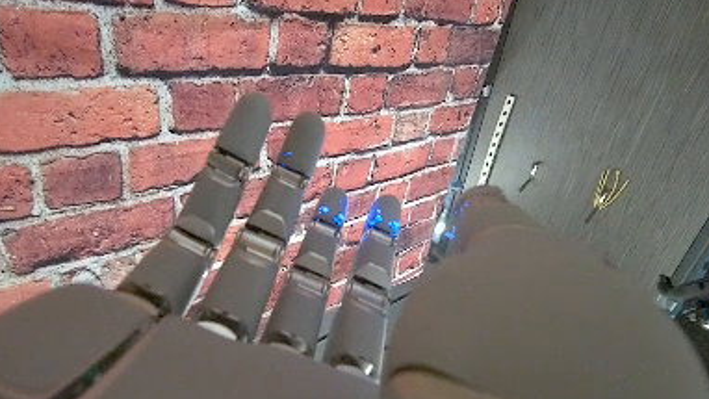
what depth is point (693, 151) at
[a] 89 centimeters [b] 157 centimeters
[b] 157 centimeters
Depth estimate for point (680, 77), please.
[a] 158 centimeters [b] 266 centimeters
[a] 158 centimeters
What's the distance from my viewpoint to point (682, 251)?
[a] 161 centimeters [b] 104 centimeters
[a] 161 centimeters
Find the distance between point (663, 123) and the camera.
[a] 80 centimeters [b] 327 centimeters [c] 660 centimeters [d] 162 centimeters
[d] 162 centimeters
